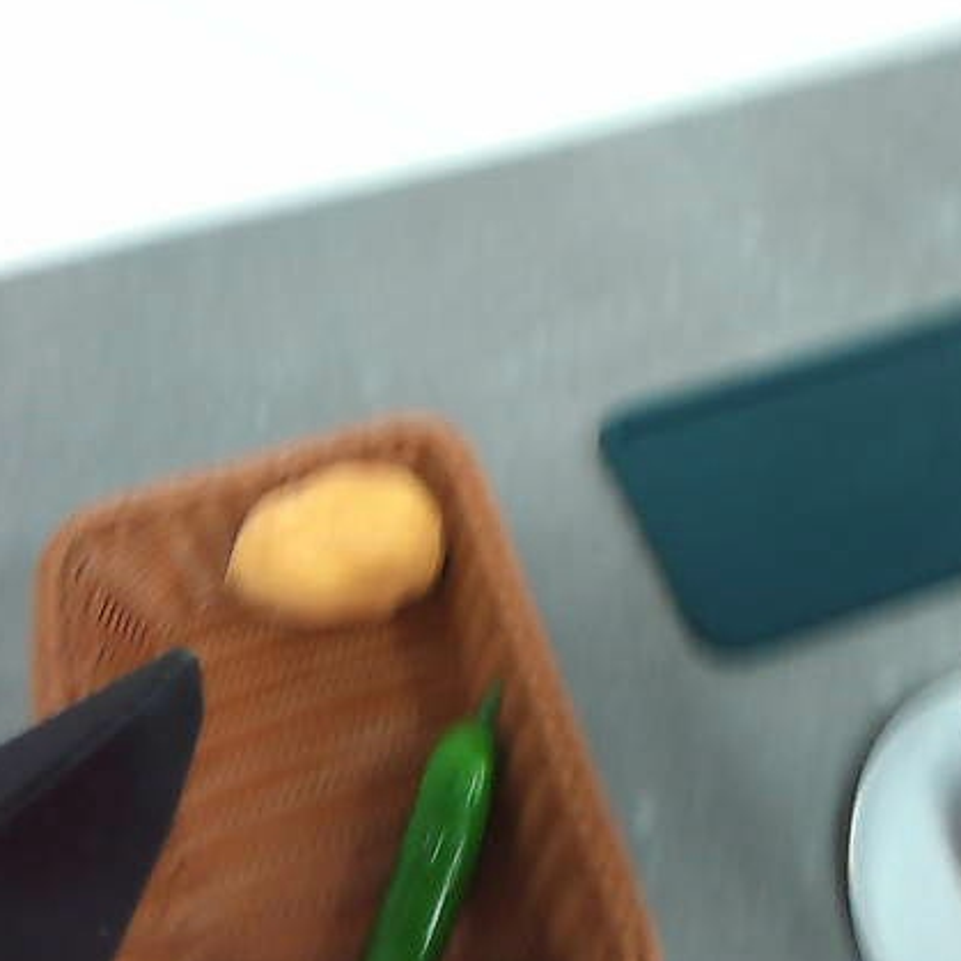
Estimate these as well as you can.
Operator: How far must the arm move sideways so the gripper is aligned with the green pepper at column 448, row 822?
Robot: Close to 0.055 metres left.
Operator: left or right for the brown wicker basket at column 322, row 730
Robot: Should be left.
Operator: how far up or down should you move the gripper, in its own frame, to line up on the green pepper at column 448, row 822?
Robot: You'd move 0.211 metres down.
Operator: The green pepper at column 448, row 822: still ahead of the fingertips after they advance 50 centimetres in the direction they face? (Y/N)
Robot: N
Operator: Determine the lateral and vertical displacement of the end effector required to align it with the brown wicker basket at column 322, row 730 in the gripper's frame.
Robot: It's 0.119 metres left and 0.216 metres down.
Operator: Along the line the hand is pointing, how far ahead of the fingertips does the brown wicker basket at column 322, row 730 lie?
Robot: Something like 0.278 metres.
